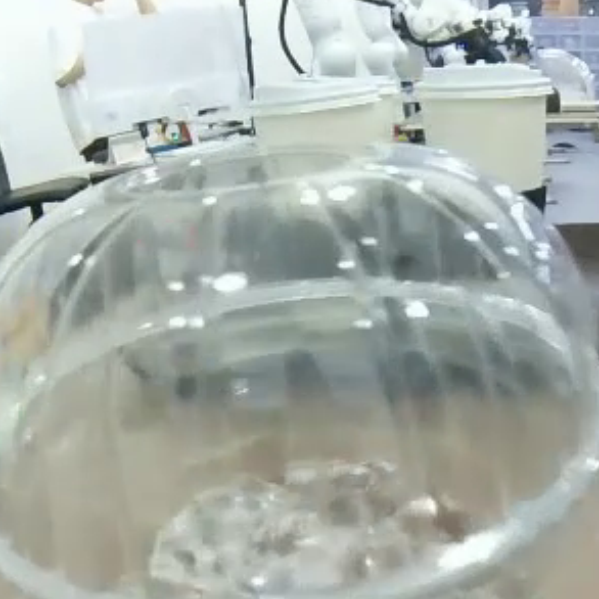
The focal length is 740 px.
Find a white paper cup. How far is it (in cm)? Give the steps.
Pixel: (483, 111)
Edges: (423, 121), (544, 129)
Size in pixels = √((544 − 423)² + (129 − 121)²) = 121 px
Real size ≈ 9.5 cm
Distance from the camera = focal length × real size / size in pixels = 740 × 9.5 / 121 = 58.1 cm
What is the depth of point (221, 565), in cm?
6.9
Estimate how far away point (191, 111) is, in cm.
220.3
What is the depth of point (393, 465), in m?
0.075
